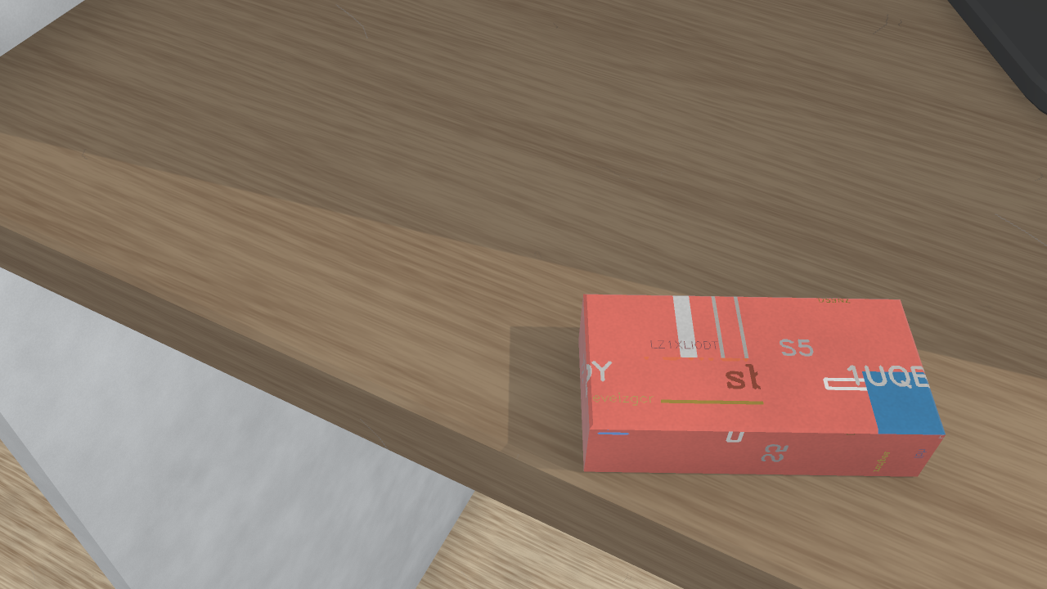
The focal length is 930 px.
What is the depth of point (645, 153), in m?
0.30
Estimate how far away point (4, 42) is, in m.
0.33
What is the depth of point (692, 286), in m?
0.26
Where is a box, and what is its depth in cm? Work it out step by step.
Position in the image: (752, 386)
Opposite edges: (580, 382), (929, 388)
Span in the image = sqrt((929 - 580)^2 + (388 - 382)^2) = 349 px
Actual span ≈ 8.1 cm
Depth = focal length * actual span / span in the image = 930 * 8.1 / 349 = 21.6 cm
